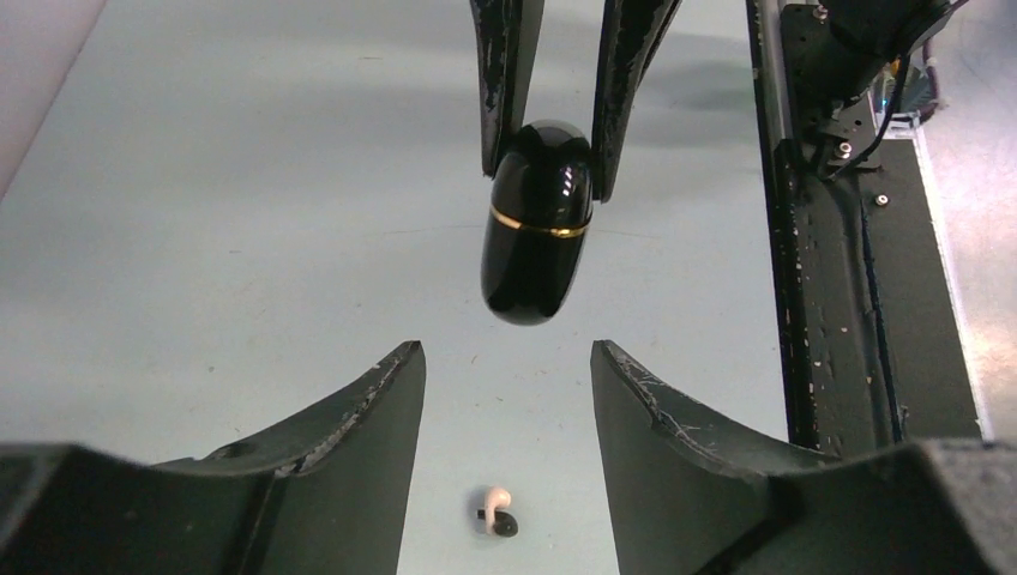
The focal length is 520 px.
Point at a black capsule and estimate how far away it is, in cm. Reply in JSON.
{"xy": [541, 197], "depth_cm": 11.0}
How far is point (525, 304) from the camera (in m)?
0.117
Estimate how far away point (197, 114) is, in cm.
50.9
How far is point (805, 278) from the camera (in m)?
0.430
